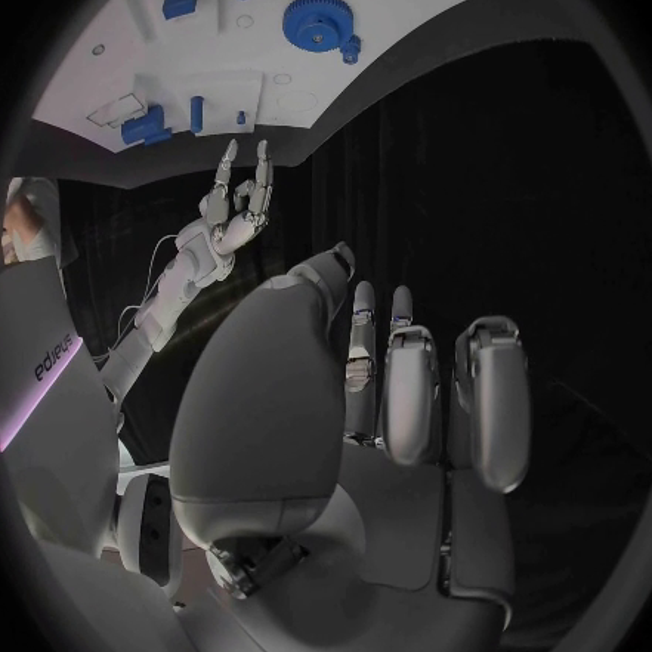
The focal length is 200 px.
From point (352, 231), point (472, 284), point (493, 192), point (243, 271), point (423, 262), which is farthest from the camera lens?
point (243, 271)

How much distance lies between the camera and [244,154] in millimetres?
438

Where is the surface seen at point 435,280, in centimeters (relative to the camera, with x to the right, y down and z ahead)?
(25.8, -8.8, 42.9)

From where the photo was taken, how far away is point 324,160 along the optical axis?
749 mm

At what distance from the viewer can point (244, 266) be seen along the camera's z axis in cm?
105.7

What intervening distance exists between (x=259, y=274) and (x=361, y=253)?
669 millimetres

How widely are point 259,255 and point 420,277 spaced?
888 millimetres

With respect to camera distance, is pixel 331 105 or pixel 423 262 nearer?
pixel 331 105

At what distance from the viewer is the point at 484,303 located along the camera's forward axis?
1.085 feet

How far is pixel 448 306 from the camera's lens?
41.1 cm

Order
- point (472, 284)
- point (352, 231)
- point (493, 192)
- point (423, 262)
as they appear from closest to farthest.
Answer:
point (493, 192)
point (472, 284)
point (423, 262)
point (352, 231)

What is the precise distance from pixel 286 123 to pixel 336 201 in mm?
473

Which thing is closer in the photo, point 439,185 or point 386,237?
point 439,185

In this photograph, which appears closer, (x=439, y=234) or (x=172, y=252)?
(x=439, y=234)

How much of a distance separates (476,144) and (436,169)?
101 mm

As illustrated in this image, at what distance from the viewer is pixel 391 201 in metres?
0.492

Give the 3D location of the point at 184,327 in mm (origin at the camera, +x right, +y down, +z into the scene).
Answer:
(-818, 5, 999)

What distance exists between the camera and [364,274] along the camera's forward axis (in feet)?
2.235

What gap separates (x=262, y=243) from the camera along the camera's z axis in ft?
3.465

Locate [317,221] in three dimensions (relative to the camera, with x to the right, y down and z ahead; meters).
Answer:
(-0.046, -0.406, 0.924)

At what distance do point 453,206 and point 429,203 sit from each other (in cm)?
6.3

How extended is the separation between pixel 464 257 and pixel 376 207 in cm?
30.1

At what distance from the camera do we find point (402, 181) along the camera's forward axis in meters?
0.436
